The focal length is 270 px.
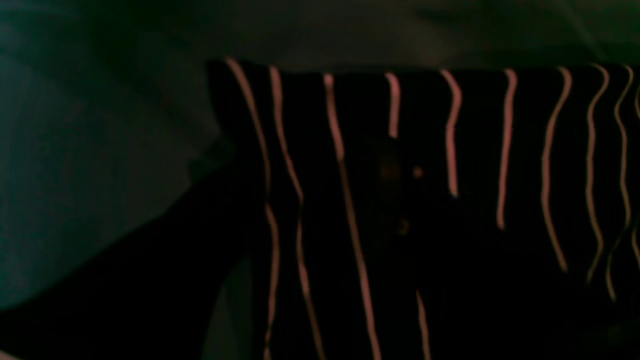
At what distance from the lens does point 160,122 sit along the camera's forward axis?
0.343 feet

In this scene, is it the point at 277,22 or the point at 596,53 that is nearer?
the point at 277,22

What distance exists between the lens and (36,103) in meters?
0.096

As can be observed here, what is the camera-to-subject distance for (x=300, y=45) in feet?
0.365

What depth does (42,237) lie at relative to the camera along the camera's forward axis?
0.101m

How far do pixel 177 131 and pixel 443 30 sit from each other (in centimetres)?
12.3

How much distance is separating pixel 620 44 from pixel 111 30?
0.240m

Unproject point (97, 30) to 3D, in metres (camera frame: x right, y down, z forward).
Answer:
(-0.083, -0.055, 0.097)

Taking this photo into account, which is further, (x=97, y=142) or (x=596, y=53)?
(x=596, y=53)

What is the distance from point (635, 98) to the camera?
0.478 feet

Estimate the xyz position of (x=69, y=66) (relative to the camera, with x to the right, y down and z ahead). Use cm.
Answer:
(-9.3, -4.2, 9.7)

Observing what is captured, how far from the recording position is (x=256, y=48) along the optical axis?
0.108 metres

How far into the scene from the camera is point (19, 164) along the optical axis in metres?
0.097

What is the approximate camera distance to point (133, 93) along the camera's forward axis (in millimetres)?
102

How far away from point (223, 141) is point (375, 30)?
0.080 m

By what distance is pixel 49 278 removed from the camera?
103 mm

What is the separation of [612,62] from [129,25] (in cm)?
23.1

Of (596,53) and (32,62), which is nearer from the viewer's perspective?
(32,62)

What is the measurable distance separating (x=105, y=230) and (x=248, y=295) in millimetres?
61

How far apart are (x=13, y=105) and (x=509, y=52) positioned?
8.19 inches

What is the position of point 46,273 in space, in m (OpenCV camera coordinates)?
(-0.108, 0.035, 0.103)
